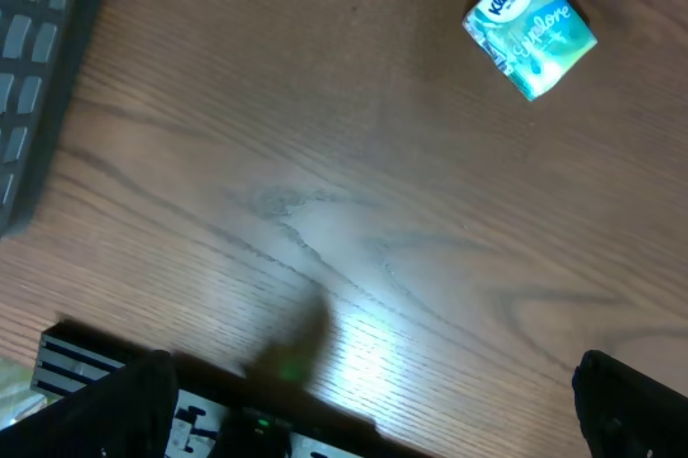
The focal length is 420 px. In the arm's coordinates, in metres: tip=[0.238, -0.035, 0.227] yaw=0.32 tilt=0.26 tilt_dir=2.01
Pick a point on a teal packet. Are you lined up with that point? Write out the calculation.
Teal packet: pixel (534, 36)
Spot straight below the gripper: (379, 212)
Gap right in the picture ≈ 0.100 m
Gap up in the picture ≈ 0.124 m
Picture right, in the arm's axes = (cos(yaw), sin(yaw)) = (cos(0.32), sin(0.32)) = (0.949, 0.315)
Picture up, in the arm's axes = (-sin(yaw), cos(yaw)) = (-0.315, 0.949)
Move = gap right × picture right + gap up × picture up = 0.100 × (0.949, 0.315) + 0.124 × (-0.315, 0.949) = (0.056, 0.149) m
New position = tip + move = (0.238, -0.035) + (0.056, 0.149) = (0.294, 0.114) m
Distance to move = √(0.056² + 0.149²) = 0.159 m
Lined up (within 0.02 m)? 0.159 ≥ 0.02, so no
